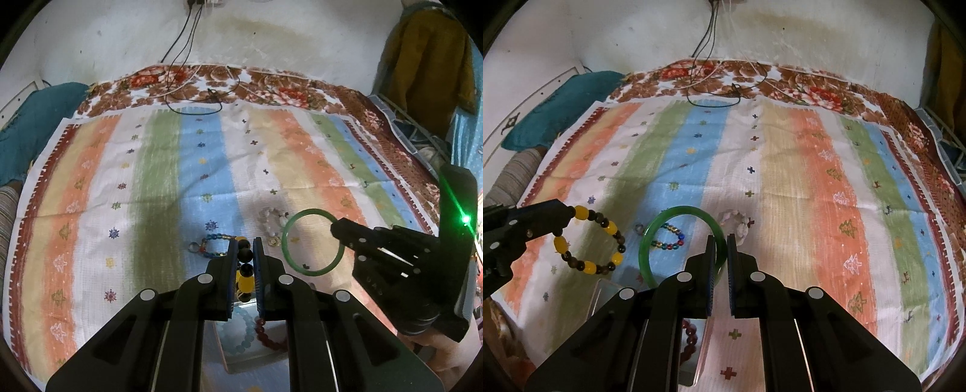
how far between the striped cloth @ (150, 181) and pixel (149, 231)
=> 12 centimeters
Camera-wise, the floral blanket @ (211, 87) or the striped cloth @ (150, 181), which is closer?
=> the striped cloth
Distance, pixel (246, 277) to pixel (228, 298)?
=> The distance is about 5 centimeters.
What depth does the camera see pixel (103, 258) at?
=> 24 centimeters from the camera.
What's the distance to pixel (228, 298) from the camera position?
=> Its depth is about 7 centimeters.
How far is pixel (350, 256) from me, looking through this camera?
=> 32 centimeters, roughly.
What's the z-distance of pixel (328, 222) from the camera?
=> Close to 37 centimeters.
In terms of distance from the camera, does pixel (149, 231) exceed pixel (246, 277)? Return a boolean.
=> true
